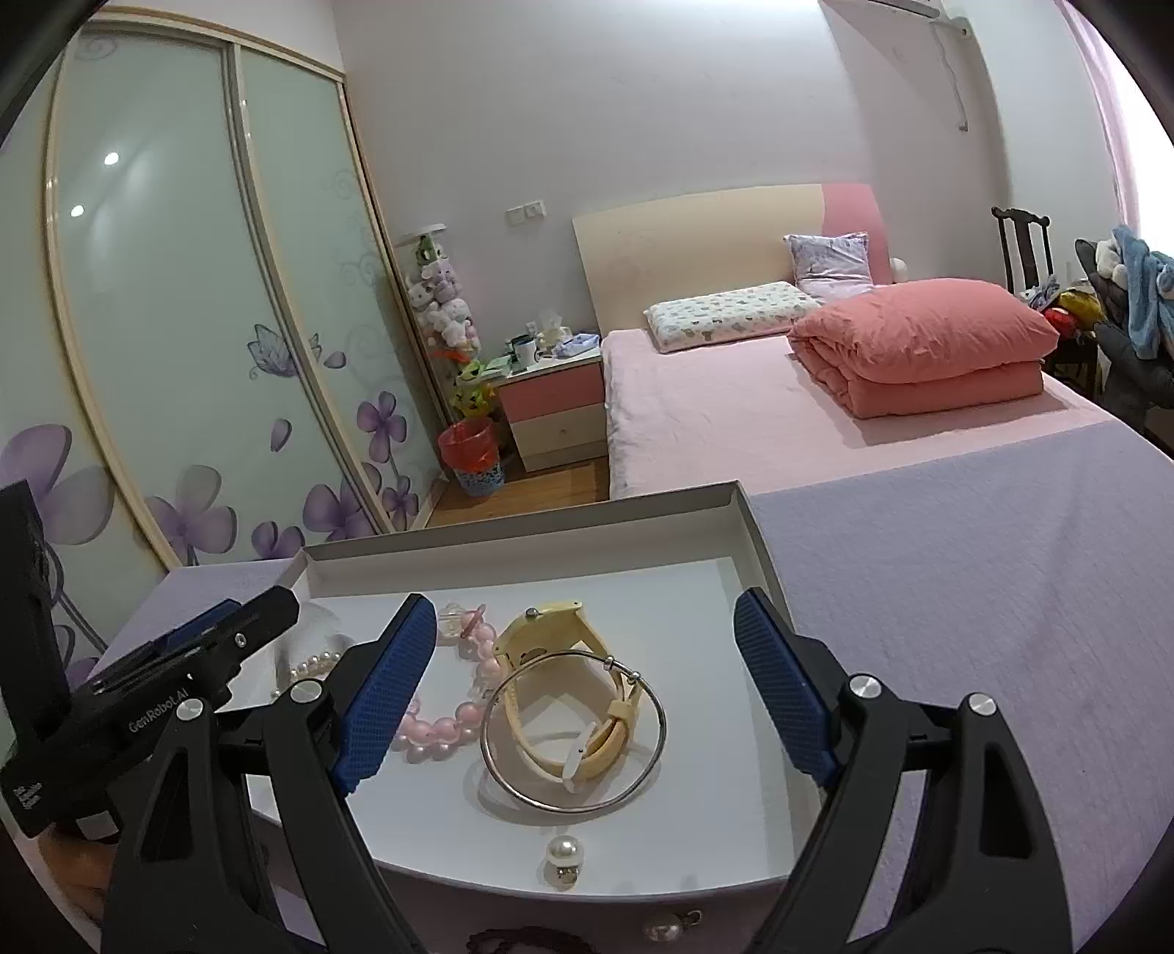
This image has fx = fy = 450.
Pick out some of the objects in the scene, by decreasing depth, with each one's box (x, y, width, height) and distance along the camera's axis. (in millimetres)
pink nightstand: [498, 348, 109, 124]; 1866 mm
red trash can: [438, 417, 66, 80]; 1840 mm
pillow: [786, 232, 89, 72]; 1621 mm
pillow: [644, 282, 176, 71]; 1487 mm
pillow: [790, 279, 268, 105]; 756 mm
white box: [232, 484, 588, 419]; 244 mm
white pearl bracelet: [271, 649, 72, 50]; 230 mm
yellow wristwatch: [494, 601, 147, 181]; 188 mm
pink bead bracelet: [391, 604, 111, 158]; 178 mm
pearl earring: [546, 834, 38, 52]; 117 mm

